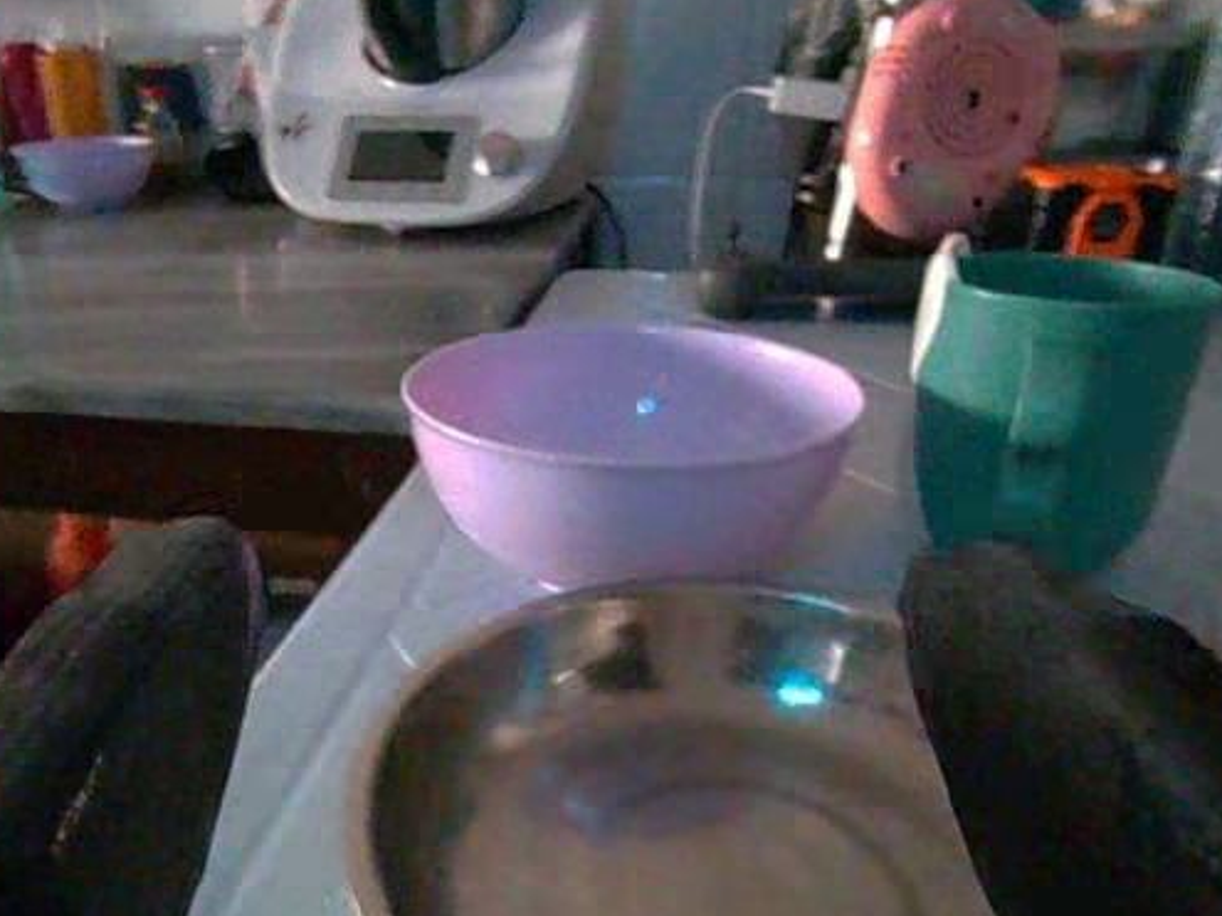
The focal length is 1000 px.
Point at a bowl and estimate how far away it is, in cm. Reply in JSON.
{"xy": [541, 406], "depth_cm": 36.3}
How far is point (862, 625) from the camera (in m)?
0.248
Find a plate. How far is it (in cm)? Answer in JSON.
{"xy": [662, 875], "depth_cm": 20.8}
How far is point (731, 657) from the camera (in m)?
0.255
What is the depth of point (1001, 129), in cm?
64.8
